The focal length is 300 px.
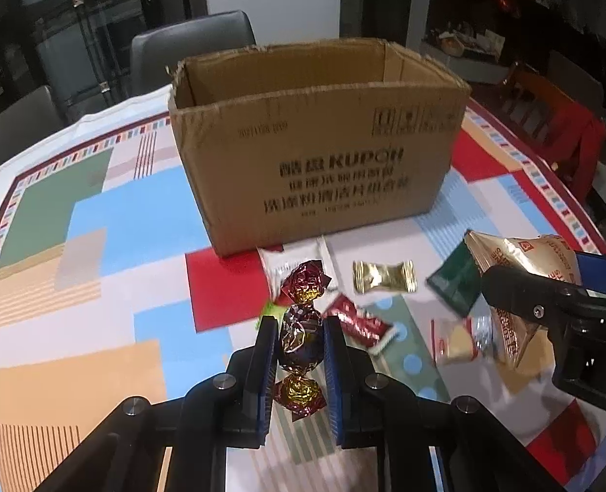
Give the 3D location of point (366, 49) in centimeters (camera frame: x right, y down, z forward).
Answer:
(7.2, -22.1, 28.0)

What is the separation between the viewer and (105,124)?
478 mm

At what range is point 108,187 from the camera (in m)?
0.35

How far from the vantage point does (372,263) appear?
10.91 inches

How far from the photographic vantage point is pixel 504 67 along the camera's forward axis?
71.57 inches

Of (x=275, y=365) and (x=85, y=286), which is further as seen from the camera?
(x=85, y=286)

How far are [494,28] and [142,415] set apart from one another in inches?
121.42

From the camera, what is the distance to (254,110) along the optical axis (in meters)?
0.17

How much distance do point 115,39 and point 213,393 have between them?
5.354 feet

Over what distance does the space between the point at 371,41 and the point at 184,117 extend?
0.794 ft

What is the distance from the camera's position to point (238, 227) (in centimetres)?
25.0

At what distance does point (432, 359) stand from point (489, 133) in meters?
0.42

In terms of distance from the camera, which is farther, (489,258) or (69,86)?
(69,86)

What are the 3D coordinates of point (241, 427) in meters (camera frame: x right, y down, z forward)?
(-0.016, 0.047, 0.066)

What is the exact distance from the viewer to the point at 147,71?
678 mm

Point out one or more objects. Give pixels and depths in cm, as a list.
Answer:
- foil-wrapped candy [302, 340]: 10.6 cm

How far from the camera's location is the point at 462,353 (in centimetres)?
21.3

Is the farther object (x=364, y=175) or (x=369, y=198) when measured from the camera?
(x=369, y=198)
